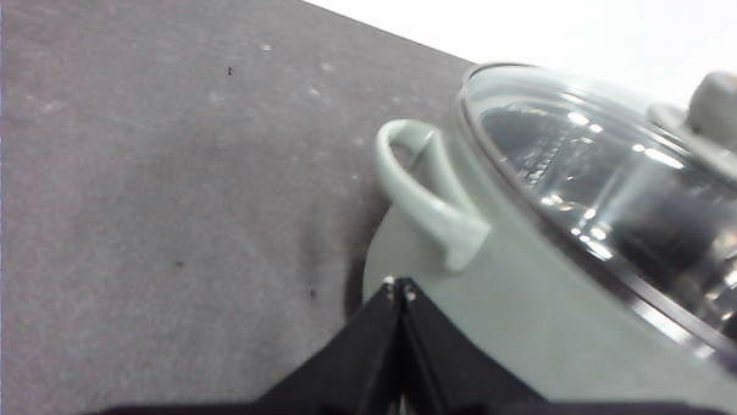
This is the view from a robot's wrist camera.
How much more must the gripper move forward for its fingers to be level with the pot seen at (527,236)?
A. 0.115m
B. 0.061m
B
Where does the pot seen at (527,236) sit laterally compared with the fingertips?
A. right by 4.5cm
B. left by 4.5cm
A
